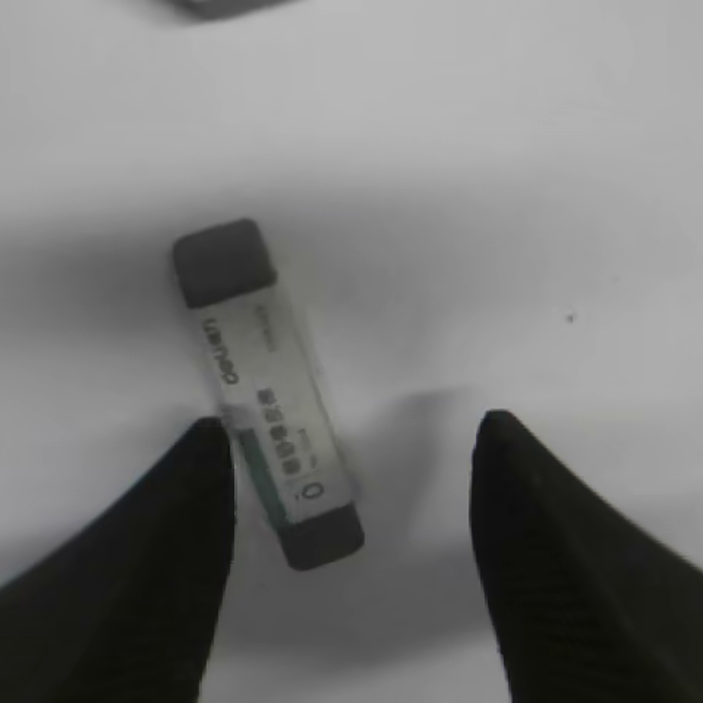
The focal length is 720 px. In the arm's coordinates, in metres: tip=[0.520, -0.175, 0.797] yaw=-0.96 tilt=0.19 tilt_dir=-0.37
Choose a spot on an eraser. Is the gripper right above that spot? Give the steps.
Eraser: pixel (270, 391)
Where the gripper would land: (354, 464)
Error right in the picture ≈ -0.014 m
Error up in the picture ≈ 0.015 m
Picture right, in the arm's axes = (cos(yaw), sin(yaw)) = (cos(-0.96), sin(-0.96)) = (0.574, -0.819)
Picture up, in the arm's axes = (-sin(yaw), cos(yaw)) = (0.819, 0.574)
Move = error right * picture right + error up * picture up = -0.014 * (0.574, -0.819) + 0.015 * (0.819, 0.574) = (0.004, 0.020) m
Goal = tip + move = (0.520, -0.175) + (0.004, 0.020) = (0.524, -0.155) m
Distance to move = sqrt(0.004^2 + 0.020^2) = 0.02040 m
Lined up (within 0.02 m)? 0.02040 >= 0.02, so no
